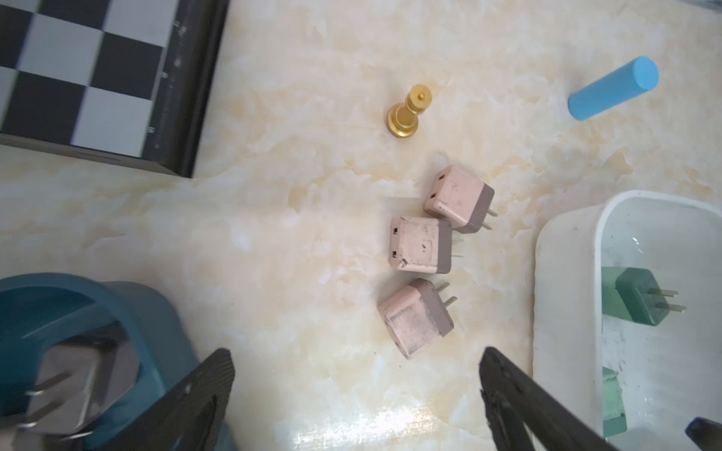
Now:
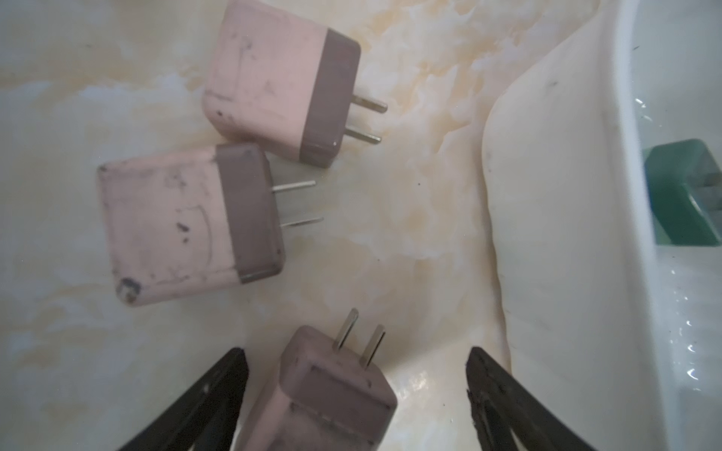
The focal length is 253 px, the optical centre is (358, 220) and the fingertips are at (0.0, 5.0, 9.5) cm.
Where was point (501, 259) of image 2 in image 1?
[537, 302]
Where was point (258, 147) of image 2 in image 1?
[451, 223]
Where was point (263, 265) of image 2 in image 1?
[445, 268]
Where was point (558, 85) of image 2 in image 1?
[577, 230]
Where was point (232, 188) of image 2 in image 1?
[441, 236]
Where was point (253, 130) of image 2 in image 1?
[450, 216]
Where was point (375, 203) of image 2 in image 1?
[479, 255]
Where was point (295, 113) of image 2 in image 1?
[467, 214]
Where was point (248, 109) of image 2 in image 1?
[451, 208]
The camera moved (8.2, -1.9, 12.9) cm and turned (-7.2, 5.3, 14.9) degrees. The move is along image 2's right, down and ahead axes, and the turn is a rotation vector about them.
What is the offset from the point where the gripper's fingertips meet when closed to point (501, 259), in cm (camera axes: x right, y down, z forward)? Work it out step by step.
In image 1: (537, 302)
Lens distortion: small, but non-square pixels can throw off triangulation
Depth by eye ≈ 12.0 cm
Right of the camera ≈ 6.8 cm
Down from the camera ≈ 1.7 cm
Offset = (right, down, depth) − fingertips = (6.8, 1.7, 12.0) − (0.0, 5.0, 9.5) = (6.8, -3.3, 2.5) cm
Between the fingers? no
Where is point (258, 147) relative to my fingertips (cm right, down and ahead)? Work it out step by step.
In image 1: (451, 223)
Lens distortion: small
Corrected for the turn = (451, 223) rotated by (7.2, -5.3, -14.9) degrees = (420, 171)
Shift in x = 420 − 258 = 162 px
Pixels from centre = 420 − 358 = 62 px
Depth = (focal length × move right − pixels from centre × move ahead) / shift = (253 × 8.2 − 62 × 12.9) / 162 = (2074.6 − 799.8) / 162 = 1274.8 / 162 = 7.9 cm
Right of the camera ≈ -3.1 cm
Down from the camera ≈ -2.1 cm
Offset = (right, down, depth) − fingertips = (-3.1, -2.1, 7.9) − (0.0, 5.0, 9.5) = (-3.1, -7.1, -1.6) cm
Between the fingers? no
